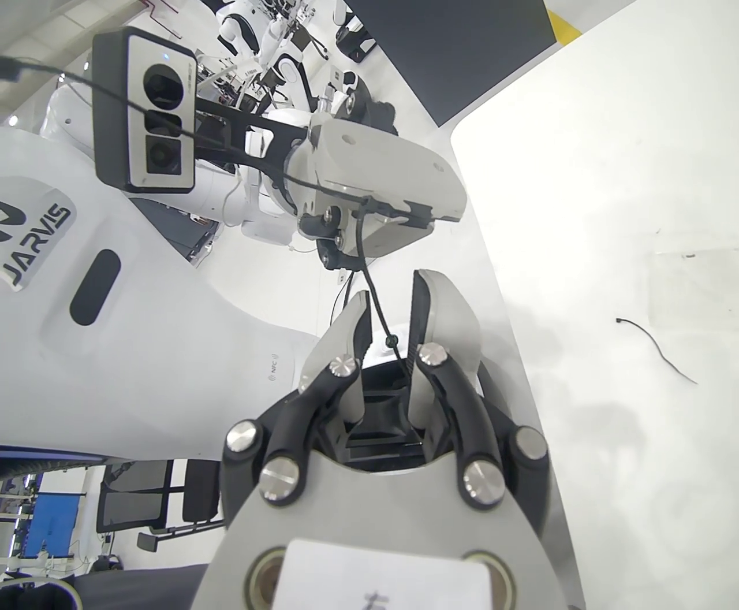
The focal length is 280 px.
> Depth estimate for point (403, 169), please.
9.9cm
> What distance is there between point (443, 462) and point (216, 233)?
461.4cm
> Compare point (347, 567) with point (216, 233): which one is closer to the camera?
point (347, 567)
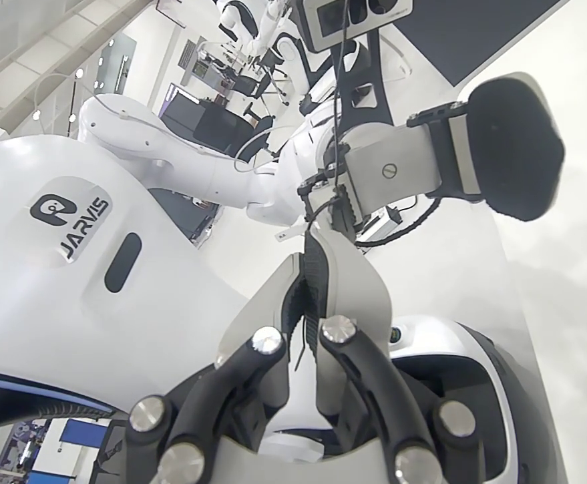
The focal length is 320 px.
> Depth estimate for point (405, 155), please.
18.0cm
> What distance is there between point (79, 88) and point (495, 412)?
704.0cm
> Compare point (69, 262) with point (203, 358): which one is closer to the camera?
point (69, 262)
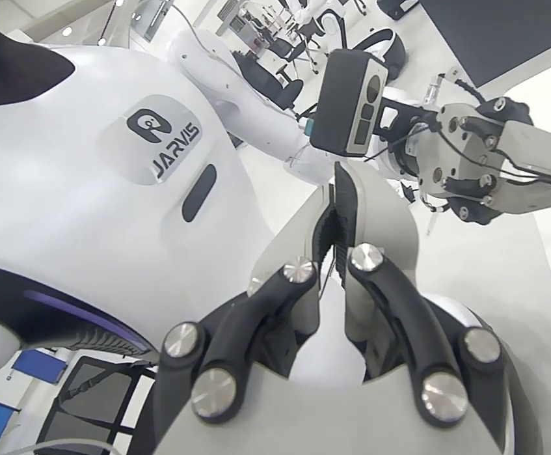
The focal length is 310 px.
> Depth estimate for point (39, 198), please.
23.2cm
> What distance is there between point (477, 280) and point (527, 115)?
90.6cm
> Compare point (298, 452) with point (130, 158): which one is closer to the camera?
point (298, 452)
